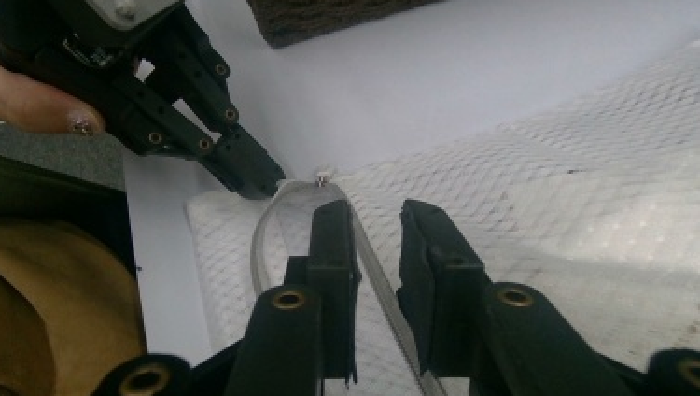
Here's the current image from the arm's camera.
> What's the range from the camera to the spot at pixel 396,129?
25.1 centimetres.
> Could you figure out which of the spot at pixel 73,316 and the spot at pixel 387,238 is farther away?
The spot at pixel 73,316.
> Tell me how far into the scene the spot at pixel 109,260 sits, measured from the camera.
27.2 centimetres.
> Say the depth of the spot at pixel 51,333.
22.3 centimetres.
